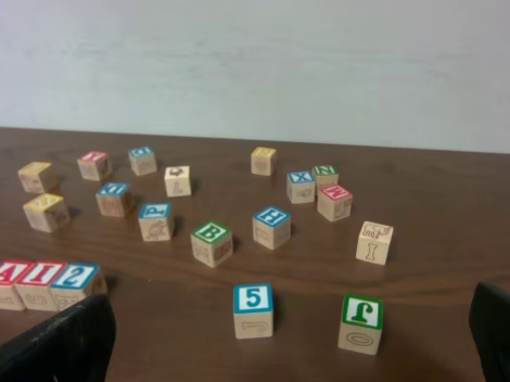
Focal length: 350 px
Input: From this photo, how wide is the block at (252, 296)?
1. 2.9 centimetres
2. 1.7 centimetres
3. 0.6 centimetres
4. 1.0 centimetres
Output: 1
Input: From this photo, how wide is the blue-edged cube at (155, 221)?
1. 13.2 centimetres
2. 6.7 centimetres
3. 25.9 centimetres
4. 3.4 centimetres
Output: 4
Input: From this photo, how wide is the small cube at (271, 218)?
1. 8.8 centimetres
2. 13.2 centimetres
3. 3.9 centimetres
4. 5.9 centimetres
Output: 3
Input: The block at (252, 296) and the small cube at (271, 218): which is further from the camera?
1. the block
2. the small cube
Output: 2
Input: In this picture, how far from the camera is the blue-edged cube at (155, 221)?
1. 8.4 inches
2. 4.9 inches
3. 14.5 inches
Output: 3
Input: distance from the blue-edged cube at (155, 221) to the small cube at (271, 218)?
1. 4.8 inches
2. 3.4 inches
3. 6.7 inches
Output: 1
